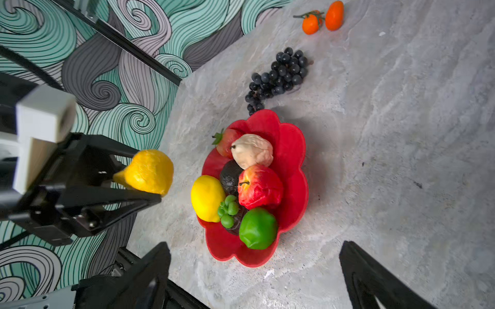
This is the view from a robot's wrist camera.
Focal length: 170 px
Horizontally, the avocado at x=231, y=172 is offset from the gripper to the left.
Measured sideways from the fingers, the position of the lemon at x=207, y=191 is eighty-five millimetres to the left.
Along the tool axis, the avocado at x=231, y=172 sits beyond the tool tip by two hundred thirteen millimetres.
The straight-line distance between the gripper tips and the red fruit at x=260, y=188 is one hundred sixty-three millimetres.
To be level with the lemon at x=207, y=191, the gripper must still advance one hundred ninety-four millimetres.
